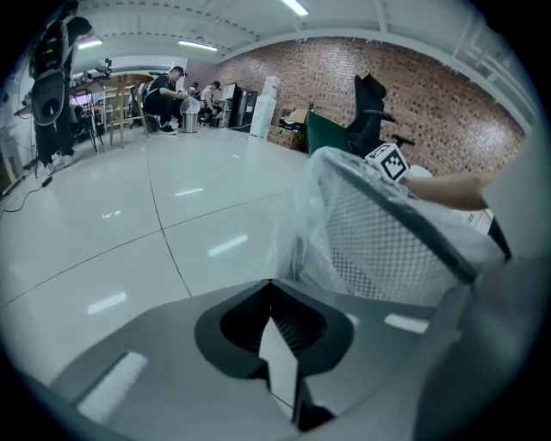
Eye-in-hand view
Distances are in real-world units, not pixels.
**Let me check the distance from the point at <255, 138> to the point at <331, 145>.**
1.46m

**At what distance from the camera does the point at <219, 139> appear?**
1.48m

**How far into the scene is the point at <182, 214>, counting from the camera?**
0.36m

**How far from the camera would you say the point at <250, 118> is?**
2.56m

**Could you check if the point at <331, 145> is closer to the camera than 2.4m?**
Yes

